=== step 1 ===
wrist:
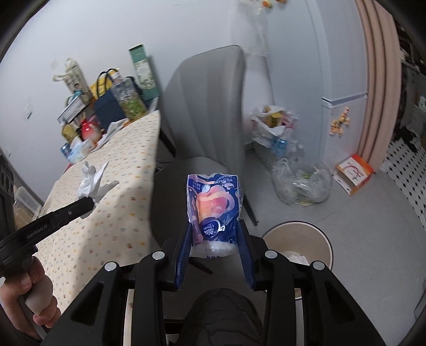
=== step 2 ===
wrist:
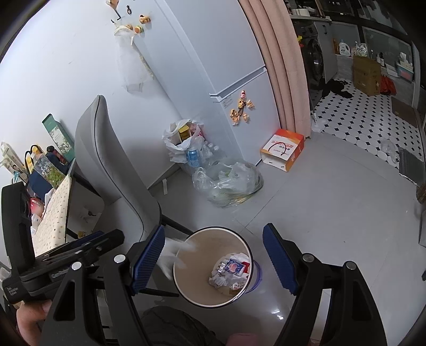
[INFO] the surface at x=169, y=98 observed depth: 103 centimetres
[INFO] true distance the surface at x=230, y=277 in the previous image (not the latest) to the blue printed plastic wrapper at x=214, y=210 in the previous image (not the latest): 81 centimetres
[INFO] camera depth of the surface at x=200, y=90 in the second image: 73 centimetres
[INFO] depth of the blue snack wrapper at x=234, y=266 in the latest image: 58 centimetres
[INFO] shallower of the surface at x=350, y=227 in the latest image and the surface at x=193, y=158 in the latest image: the surface at x=350, y=227 in the latest image
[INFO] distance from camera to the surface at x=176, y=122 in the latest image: 111 centimetres
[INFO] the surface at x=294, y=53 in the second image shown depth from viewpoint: 58 centimetres
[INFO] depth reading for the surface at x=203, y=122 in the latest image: 97 centimetres
